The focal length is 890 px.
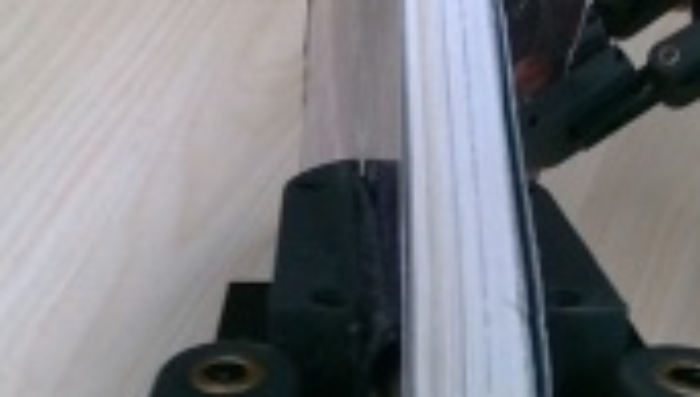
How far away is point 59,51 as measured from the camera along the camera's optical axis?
1.267ft

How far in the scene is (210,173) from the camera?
36.3 cm

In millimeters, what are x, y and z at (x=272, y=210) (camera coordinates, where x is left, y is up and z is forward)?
(32, -5, 358)

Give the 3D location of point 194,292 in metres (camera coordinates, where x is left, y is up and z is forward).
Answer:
(0.060, -0.036, 0.339)

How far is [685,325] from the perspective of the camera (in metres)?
0.34

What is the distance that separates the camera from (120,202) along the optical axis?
355 millimetres

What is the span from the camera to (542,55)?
0.745 ft

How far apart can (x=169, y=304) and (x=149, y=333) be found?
0.01 m

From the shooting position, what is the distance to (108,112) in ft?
1.23

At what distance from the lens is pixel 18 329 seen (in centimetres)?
32.8

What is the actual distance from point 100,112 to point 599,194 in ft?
0.69

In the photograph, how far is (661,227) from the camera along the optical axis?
1.193ft

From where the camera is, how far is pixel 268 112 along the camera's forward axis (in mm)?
379

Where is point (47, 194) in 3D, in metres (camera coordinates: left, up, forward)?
(0.122, 0.002, 0.354)
